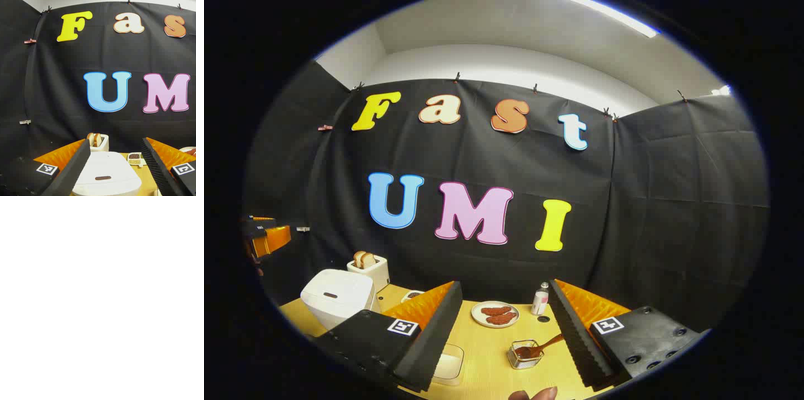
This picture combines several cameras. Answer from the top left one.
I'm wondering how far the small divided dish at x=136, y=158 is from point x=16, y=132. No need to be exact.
The distance is about 890 millimeters.

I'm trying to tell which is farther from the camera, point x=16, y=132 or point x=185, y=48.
Probably point x=16, y=132.

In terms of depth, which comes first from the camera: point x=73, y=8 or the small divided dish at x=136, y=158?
It looks like the small divided dish at x=136, y=158 is nearer.

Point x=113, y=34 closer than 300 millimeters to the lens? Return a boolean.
False

